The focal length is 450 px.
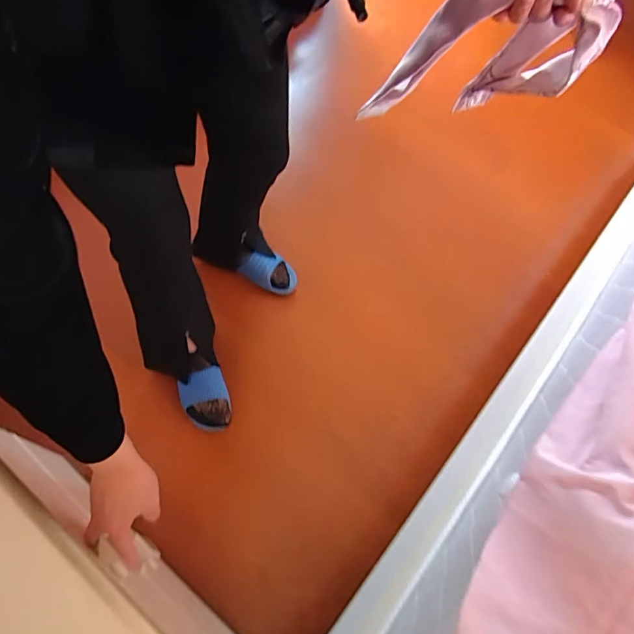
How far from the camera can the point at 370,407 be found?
1103mm

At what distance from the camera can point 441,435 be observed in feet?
3.417

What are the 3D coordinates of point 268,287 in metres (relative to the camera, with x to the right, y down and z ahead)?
(-0.118, -0.070, 1.057)

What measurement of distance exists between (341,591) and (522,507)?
444 mm

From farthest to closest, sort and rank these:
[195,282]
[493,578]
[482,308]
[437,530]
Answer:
1. [482,308]
2. [195,282]
3. [437,530]
4. [493,578]

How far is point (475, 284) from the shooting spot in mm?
1485

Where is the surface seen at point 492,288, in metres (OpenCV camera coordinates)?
(0.547, -0.088, 1.449)

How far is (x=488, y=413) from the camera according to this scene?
0.851m

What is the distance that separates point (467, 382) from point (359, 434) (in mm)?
332

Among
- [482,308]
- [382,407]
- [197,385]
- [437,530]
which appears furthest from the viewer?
[482,308]

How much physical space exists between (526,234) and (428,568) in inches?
48.27

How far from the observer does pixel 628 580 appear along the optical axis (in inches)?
16.60

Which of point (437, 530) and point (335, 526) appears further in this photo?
point (335, 526)

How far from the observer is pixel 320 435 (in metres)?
1.025

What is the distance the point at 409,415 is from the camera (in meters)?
1.098

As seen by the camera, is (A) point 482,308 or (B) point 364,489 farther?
(A) point 482,308

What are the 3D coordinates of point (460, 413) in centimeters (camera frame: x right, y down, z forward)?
(34.1, 23.4, 108.9)

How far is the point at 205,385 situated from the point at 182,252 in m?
0.313

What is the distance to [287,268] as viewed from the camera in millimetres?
1090

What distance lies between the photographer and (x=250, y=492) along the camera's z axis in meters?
0.915

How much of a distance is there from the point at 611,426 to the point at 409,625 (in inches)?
13.66

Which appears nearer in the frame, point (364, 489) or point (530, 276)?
point (364, 489)

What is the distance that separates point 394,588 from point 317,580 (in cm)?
20.9
